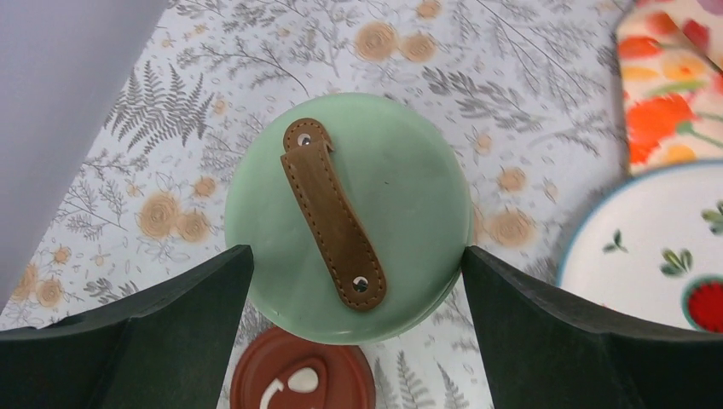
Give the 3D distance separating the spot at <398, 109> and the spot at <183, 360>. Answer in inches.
4.5
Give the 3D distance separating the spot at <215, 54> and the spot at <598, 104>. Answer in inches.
14.0
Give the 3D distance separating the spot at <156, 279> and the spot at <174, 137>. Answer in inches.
5.5
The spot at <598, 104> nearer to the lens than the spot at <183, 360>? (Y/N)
N.
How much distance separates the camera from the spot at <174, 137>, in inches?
14.4
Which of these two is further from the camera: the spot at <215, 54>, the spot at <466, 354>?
spot at <215, 54>
